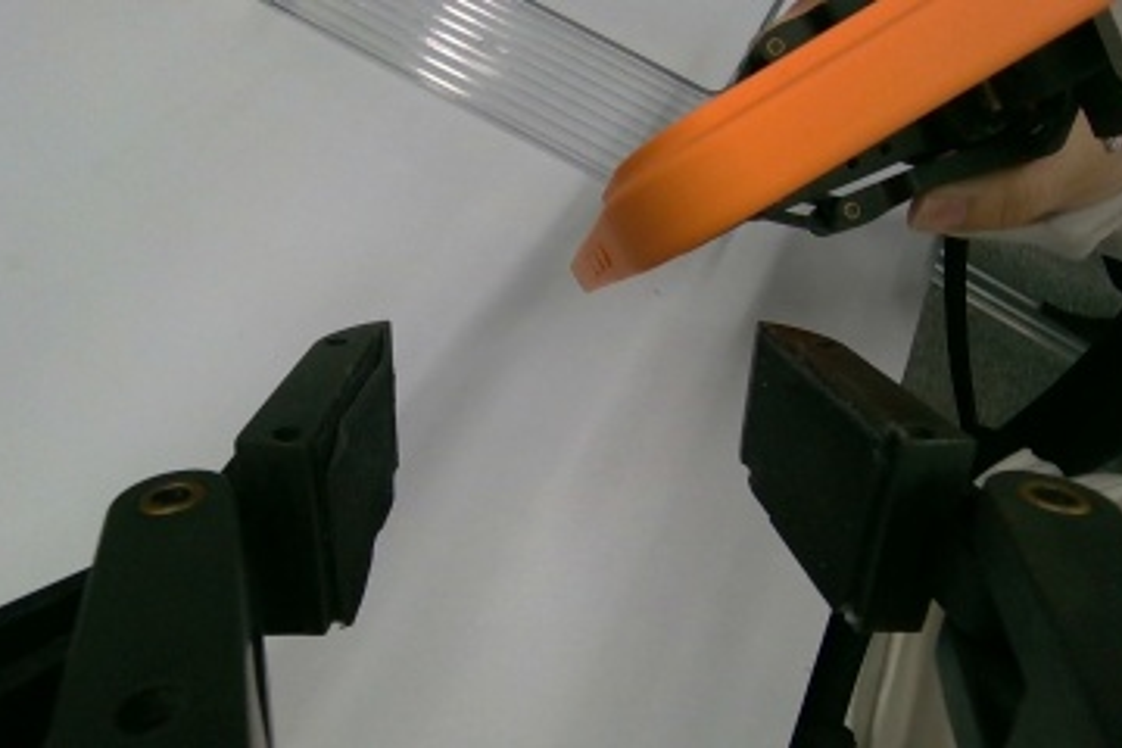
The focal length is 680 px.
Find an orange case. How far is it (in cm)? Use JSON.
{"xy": [911, 51], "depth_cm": 9.0}
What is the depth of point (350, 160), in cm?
32.5
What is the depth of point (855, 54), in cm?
9.0
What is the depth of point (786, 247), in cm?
34.8
